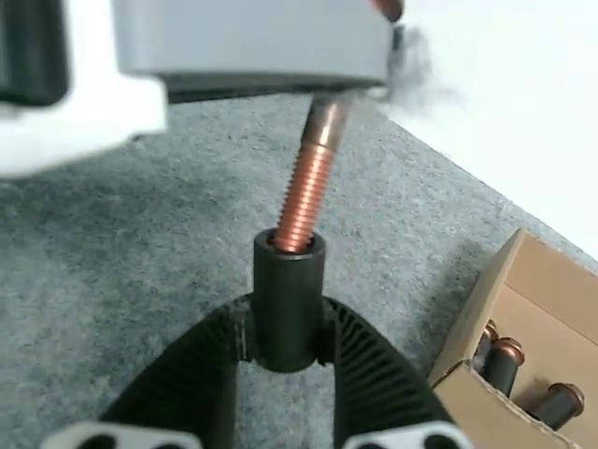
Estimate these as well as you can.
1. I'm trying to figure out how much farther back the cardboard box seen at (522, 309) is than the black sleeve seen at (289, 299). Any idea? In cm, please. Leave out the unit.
21.2
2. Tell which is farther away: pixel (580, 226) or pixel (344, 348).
pixel (580, 226)
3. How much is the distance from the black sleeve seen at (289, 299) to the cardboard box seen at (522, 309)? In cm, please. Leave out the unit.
27.2
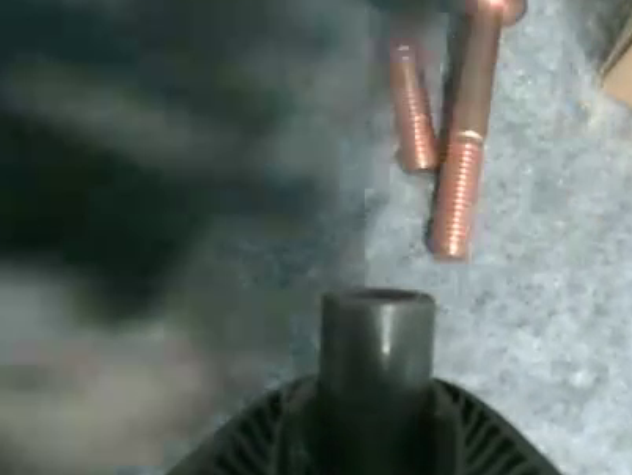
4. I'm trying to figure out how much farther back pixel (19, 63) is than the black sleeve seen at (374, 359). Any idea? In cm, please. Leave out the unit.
6.4
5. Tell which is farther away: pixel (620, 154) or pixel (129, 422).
pixel (620, 154)
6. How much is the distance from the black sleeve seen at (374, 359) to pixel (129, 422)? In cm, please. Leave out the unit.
6.5
